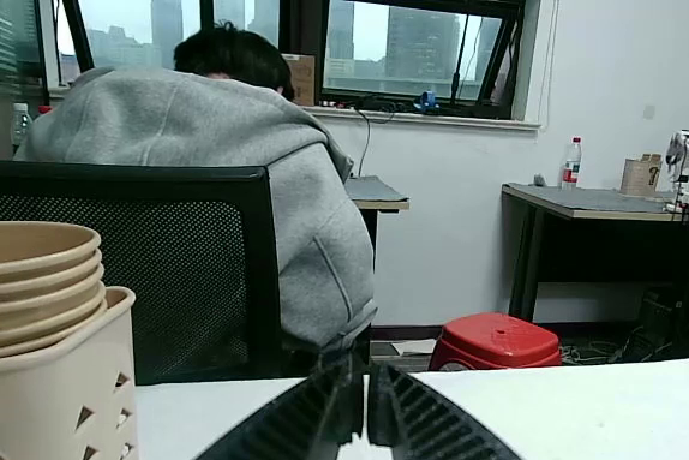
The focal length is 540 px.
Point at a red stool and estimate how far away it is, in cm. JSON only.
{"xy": [478, 341], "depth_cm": 105.0}
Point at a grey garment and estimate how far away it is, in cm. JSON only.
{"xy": [137, 117], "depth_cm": 57.1}
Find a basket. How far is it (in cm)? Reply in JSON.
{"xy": [67, 393], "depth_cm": 16.8}
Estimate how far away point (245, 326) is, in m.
0.56
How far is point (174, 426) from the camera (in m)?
0.38
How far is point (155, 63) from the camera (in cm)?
149.7
